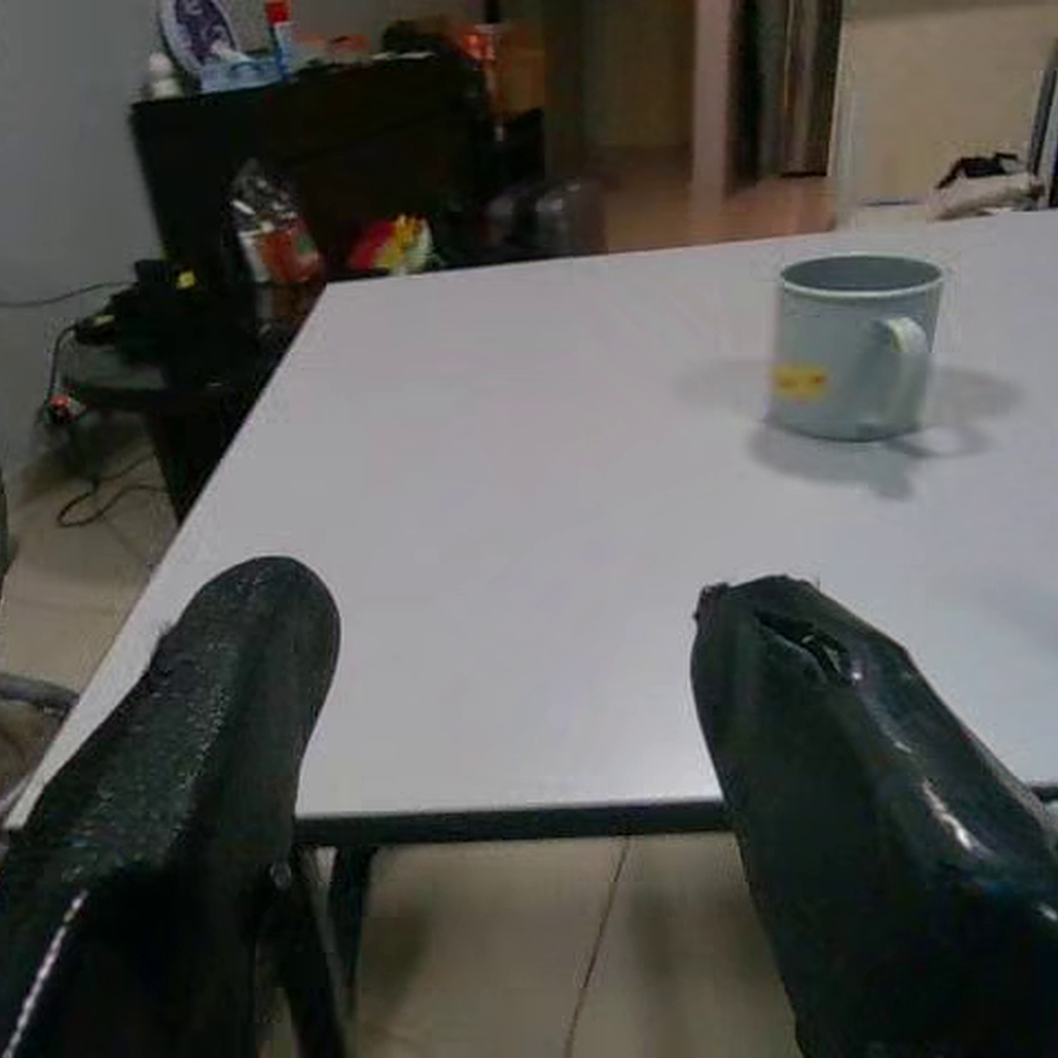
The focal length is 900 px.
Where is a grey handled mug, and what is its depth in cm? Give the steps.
Pixel: (856, 329)
Edge pixels: (776, 340), (930, 353)
Apparent size = sqrt((930 - 776)**2 + (353 - 340)**2) = 155 px
True size ~ 6.9 cm
Depth = focal length * true size / apparent size = 900 * 6.9 / 155 = 40.1 cm
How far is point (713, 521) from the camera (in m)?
0.418
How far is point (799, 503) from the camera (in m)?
0.421
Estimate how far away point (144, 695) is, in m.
0.072
